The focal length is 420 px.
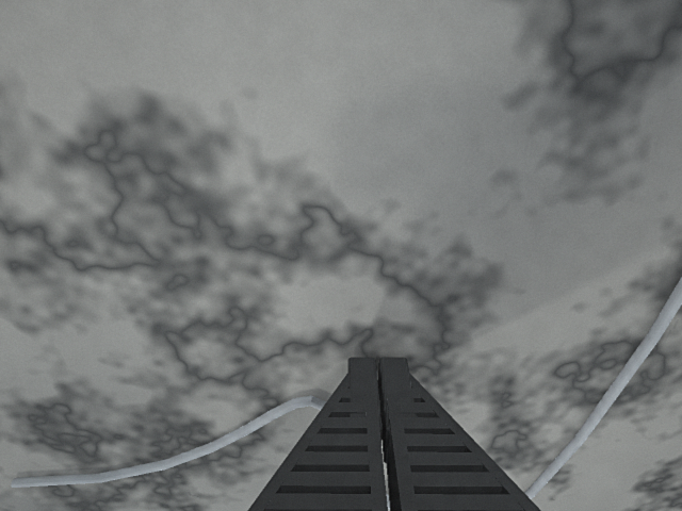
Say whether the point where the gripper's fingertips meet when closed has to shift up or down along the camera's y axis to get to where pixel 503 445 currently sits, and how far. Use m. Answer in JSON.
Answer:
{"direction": "down", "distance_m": 0.032}

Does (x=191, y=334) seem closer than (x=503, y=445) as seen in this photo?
Yes

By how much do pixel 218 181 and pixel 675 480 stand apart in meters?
0.203

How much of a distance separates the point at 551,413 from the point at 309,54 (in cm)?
13.3

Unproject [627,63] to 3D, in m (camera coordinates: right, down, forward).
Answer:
(0.057, -0.038, 0.084)

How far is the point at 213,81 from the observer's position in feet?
0.271

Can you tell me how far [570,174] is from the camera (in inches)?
3.77

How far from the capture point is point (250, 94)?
3.31 inches

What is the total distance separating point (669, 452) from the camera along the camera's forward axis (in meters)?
0.155

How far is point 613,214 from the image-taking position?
102mm

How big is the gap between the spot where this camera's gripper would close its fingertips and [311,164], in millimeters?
66

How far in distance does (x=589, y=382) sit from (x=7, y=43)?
6.70 inches

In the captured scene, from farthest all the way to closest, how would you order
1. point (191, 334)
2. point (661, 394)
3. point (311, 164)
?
1. point (661, 394)
2. point (191, 334)
3. point (311, 164)

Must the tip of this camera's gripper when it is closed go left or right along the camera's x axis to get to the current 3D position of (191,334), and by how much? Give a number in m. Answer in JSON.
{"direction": "left", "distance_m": 0.052}

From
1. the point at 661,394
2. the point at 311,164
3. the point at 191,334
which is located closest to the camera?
the point at 311,164

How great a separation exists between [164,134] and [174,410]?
88mm

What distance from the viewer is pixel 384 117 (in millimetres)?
87

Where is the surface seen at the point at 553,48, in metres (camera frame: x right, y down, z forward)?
(0.041, -0.040, 0.082)

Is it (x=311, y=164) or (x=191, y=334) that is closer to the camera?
(x=311, y=164)

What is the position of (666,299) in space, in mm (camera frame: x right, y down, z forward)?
(90, 12, 116)

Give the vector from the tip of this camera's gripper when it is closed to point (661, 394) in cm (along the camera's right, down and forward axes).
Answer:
(9.4, 1.0, 1.3)

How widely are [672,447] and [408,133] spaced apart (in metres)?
0.157

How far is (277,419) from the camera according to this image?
0.137 metres

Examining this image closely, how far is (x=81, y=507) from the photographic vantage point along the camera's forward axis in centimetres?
15.9

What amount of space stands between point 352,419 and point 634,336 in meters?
0.088

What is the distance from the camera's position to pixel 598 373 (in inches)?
5.16
